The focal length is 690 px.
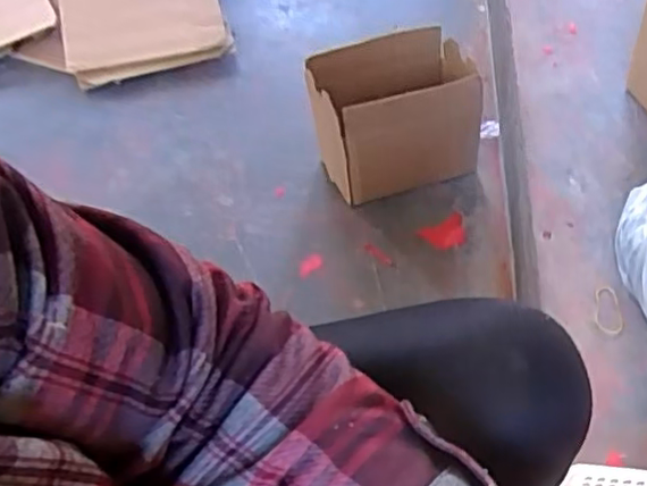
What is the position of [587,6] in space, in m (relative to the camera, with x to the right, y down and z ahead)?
(0.359, -0.321, 0.923)

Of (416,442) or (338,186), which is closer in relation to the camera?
(416,442)

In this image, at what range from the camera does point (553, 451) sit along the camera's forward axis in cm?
37.0

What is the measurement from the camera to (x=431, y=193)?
1.013 m

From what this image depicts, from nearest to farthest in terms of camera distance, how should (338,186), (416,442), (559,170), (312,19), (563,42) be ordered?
(416,442)
(559,170)
(563,42)
(338,186)
(312,19)

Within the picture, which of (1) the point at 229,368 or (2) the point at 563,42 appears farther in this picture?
(2) the point at 563,42

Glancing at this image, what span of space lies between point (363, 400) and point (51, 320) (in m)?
0.140

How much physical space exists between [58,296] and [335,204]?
30.95 inches

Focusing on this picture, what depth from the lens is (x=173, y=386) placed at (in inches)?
12.13

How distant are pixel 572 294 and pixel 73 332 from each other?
1.789 feet

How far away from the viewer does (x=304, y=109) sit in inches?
44.89

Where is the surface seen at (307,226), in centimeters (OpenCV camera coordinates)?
(-1.4, -2.0, 102.4)

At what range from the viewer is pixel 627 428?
0.605m

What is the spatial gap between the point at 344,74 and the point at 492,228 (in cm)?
28.5

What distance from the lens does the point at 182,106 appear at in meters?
1.209

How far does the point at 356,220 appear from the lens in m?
1.008

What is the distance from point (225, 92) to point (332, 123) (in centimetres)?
33.7

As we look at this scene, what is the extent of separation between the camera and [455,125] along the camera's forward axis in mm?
944

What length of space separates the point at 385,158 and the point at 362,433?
2.223ft

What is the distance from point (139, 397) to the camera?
0.296 metres

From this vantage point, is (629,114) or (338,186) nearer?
(629,114)

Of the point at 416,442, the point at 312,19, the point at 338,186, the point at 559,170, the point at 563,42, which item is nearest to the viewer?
the point at 416,442

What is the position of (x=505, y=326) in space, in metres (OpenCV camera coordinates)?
(0.103, 0.047, 0.379)
